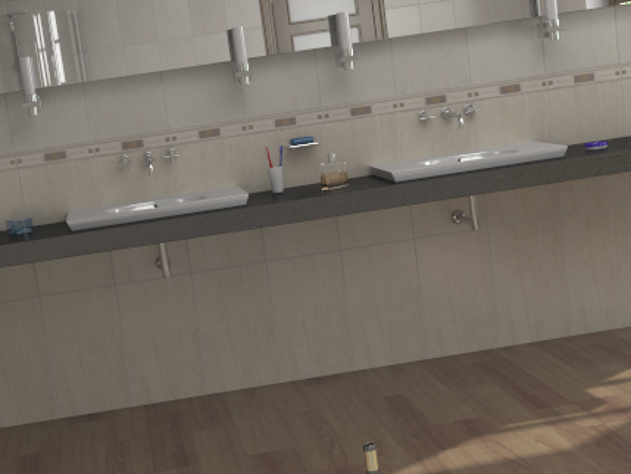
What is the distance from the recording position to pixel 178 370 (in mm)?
5194

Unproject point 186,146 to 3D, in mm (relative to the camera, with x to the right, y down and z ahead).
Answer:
(-507, -353, 5096)

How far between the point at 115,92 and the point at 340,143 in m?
0.91

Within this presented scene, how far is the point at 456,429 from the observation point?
435cm

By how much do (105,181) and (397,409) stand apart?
1.45 meters

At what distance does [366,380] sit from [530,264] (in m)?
0.84

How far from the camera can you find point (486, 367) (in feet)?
16.8

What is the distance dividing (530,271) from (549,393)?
0.85 m

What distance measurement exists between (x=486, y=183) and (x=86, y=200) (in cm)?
153

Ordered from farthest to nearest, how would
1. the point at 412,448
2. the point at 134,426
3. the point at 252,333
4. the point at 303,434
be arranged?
the point at 252,333
the point at 134,426
the point at 303,434
the point at 412,448

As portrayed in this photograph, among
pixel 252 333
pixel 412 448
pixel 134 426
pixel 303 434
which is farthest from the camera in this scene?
pixel 252 333

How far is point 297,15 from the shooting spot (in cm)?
503

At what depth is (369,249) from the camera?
5265 millimetres

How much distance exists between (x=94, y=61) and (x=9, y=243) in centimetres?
82

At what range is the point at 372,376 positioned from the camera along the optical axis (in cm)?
520

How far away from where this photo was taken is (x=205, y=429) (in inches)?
186

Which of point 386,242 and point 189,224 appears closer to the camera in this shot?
point 189,224

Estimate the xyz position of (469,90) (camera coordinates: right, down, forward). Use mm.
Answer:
(608, -578, 5258)

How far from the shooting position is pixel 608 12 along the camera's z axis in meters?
5.31

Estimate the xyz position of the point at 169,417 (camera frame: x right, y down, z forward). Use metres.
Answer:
(-0.56, 0.69, 4.95)

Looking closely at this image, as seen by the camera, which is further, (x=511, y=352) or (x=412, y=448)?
(x=511, y=352)

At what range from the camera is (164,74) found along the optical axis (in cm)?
505
